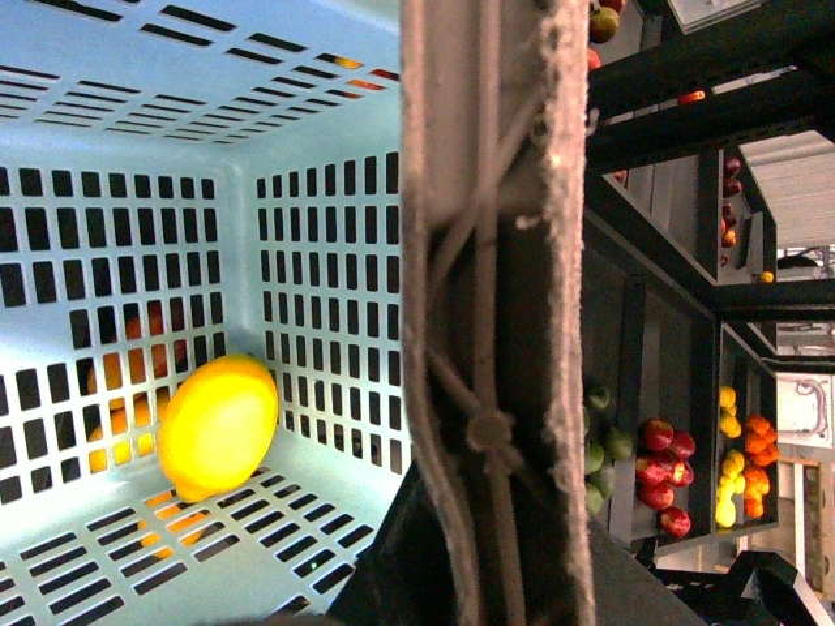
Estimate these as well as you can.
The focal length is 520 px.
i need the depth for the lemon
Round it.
Roughly 29 cm.

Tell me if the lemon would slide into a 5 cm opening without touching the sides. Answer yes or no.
No.

